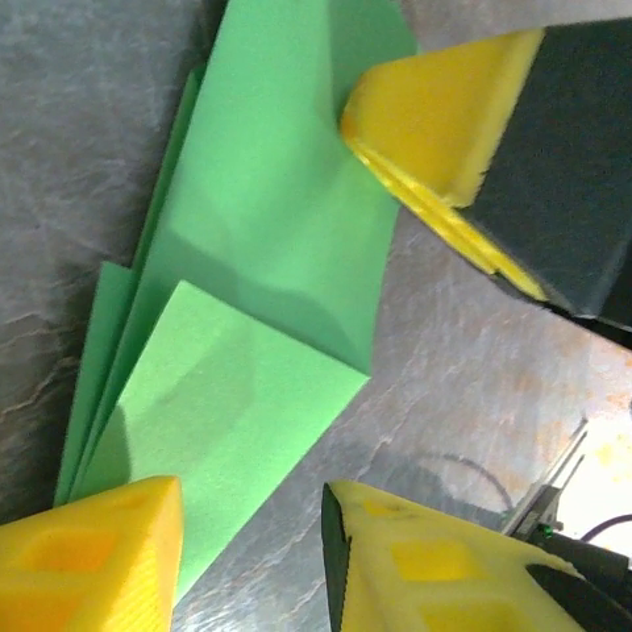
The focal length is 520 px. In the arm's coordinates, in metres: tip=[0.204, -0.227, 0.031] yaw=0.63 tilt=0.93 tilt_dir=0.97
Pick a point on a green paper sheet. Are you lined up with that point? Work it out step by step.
Green paper sheet: pixel (223, 389)
Going straight down, the gripper lands at: (210, 493)
Offset right in the image ≈ 0.002 m
Offset up in the image ≈ 0.021 m
Image right, in the arm's axes = (cos(yaw), sin(yaw)) = (cos(0.63), sin(0.63)) = (0.808, 0.589)
Image up, in the arm's axes = (-sin(yaw), cos(yaw)) = (-0.589, 0.808)
Move = offset right * image right + offset up * image up = 0.002 * (0.808, 0.589) + 0.021 * (-0.589, 0.808) = (-0.011, 0.018) m
Goal = tip + move = (0.204, -0.227) + (-0.011, 0.018) = (0.193, -0.209) m
Distance to move = sqrt((-0.011)^2 + 0.018^2) = 0.021 m
Lined up (within 0.02 m)? 0.021 >= 0.02, so no
